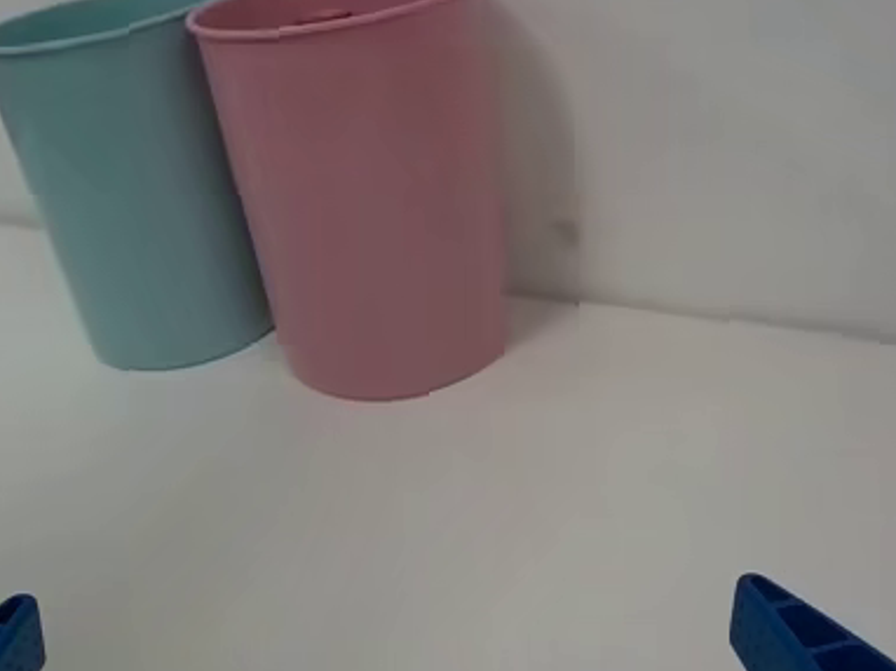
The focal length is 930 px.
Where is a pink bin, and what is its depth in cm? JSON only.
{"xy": [362, 144], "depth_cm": 46.7}
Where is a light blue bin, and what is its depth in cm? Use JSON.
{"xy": [116, 127], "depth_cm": 53.0}
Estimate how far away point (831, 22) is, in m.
0.46
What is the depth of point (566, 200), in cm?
58.8
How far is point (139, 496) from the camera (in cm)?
50.9
